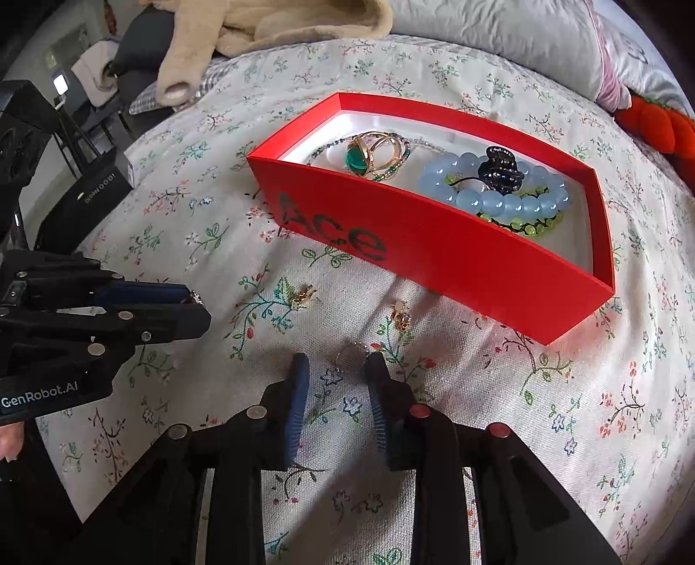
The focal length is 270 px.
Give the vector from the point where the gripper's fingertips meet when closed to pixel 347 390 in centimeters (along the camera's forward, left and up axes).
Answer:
(-1.2, -0.2, -0.8)

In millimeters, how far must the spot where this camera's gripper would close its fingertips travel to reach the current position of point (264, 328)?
45

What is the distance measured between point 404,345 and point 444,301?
3.1cm

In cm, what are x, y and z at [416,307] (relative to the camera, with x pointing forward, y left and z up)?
(13.3, -3.9, -0.7)

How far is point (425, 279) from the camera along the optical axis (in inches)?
5.06

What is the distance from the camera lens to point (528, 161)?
0.112 meters

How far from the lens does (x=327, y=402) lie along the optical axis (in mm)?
115

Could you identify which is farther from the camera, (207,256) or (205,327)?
(207,256)

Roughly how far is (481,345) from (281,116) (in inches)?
11.34

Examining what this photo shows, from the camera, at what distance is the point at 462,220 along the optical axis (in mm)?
84

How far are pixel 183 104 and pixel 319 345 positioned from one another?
834 millimetres

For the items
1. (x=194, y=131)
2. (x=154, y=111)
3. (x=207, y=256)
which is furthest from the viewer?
(x=154, y=111)

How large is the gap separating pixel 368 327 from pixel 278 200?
8.7 centimetres

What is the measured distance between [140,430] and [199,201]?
170 millimetres

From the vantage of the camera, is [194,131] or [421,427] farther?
[194,131]

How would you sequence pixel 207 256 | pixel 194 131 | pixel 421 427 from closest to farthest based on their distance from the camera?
1. pixel 421 427
2. pixel 207 256
3. pixel 194 131

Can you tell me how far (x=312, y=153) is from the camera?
149mm

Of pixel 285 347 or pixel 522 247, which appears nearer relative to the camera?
pixel 522 247

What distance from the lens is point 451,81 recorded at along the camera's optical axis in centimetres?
25.8

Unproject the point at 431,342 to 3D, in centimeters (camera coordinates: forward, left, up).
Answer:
(12.1, -4.4, -2.3)

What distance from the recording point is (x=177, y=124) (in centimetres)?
30.3

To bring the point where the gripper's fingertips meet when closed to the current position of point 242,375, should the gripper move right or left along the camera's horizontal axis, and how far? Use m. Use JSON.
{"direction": "left", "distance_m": 0.050}

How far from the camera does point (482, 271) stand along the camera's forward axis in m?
0.098

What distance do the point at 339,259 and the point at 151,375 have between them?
5.13 inches

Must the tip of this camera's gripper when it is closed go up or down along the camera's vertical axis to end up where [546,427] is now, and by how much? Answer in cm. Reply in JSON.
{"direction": "down", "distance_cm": 2.6}

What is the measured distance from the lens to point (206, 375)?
123 mm

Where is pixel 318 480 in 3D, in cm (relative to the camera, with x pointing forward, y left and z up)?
(9.6, 1.0, -8.2)
